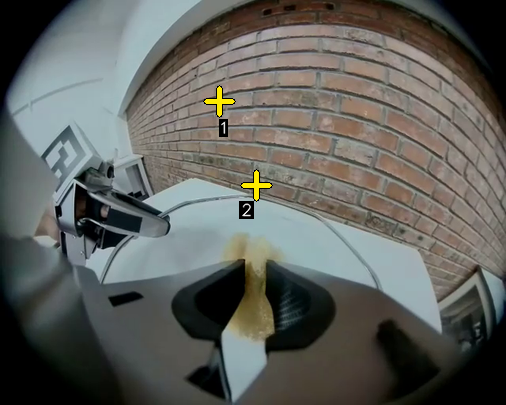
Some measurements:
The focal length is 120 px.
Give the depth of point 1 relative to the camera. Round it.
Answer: Depth: 37 cm.
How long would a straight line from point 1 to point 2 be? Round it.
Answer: Around 36 cm.
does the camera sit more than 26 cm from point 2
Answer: Yes.
